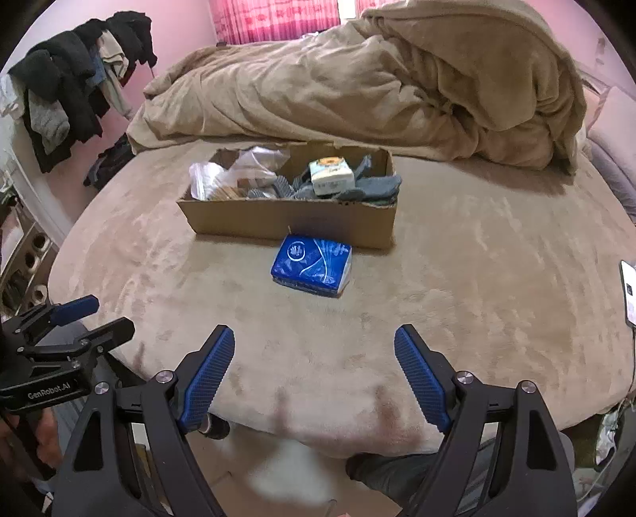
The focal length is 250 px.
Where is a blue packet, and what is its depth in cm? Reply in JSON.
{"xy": [312, 265], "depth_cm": 24.8}
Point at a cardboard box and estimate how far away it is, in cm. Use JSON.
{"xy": [294, 218], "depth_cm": 25.4}
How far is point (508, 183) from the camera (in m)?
0.346
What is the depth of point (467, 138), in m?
0.362
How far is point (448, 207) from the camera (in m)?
0.312
